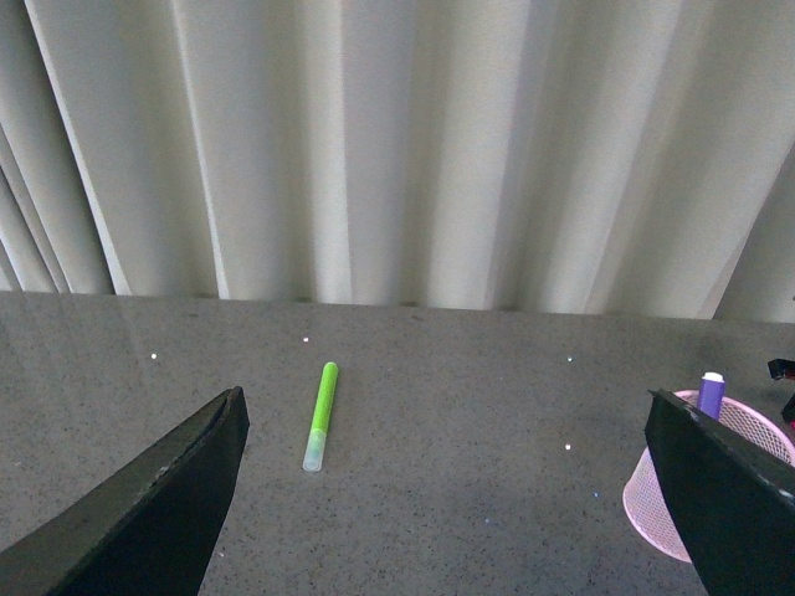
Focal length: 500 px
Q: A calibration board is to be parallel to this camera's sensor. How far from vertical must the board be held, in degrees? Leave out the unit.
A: 31
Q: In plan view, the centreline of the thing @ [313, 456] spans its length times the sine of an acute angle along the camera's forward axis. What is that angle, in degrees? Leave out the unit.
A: 89
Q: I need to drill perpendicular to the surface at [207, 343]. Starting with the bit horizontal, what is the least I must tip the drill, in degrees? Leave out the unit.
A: 90
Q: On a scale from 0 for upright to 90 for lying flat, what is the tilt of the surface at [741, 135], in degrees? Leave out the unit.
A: 2
